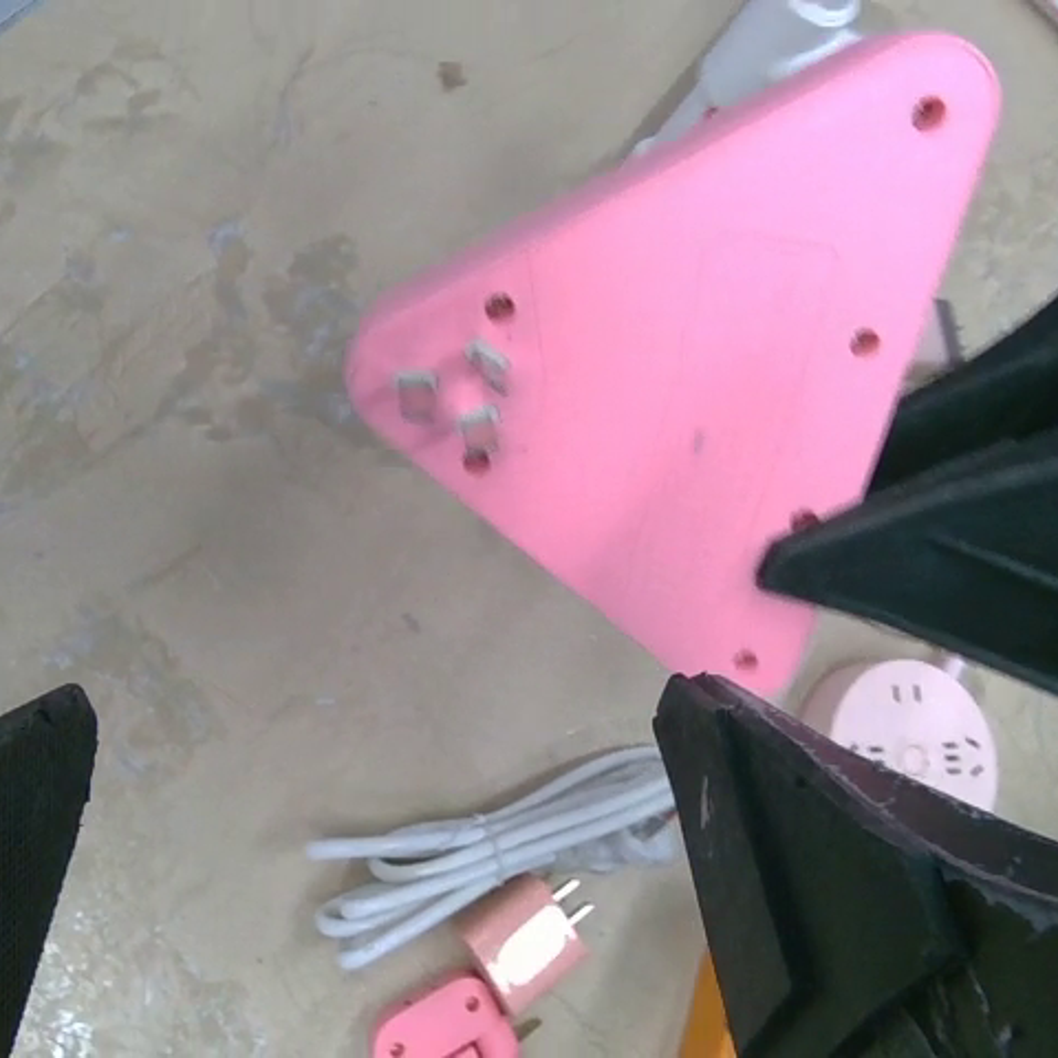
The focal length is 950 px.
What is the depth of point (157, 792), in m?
0.40
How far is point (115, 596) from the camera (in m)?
0.41
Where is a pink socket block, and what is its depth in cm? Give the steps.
Location: (633, 373)
Edges: (500, 233), (898, 385)
Size in pixels = √((898 - 500)² + (385 - 233)²) = 426 px
Real size ≈ 9.1 cm
Depth = focal length · real size / size in pixels = 950 · 9.1 / 426 = 20.3 cm
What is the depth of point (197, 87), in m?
0.47
